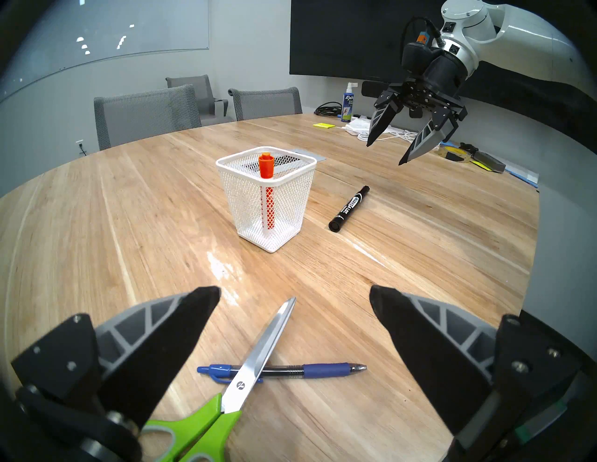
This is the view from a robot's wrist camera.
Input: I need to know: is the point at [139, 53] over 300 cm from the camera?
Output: nope
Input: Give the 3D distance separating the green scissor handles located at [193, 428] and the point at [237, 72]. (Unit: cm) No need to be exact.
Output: Estimated: 244 cm.
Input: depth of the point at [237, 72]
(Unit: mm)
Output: 1928 mm or so.
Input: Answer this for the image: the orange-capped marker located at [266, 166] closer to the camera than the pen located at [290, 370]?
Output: nope
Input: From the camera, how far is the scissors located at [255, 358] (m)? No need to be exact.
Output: Somewhere near 0.18 m.
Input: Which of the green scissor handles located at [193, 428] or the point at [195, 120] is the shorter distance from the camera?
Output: the green scissor handles located at [193, 428]
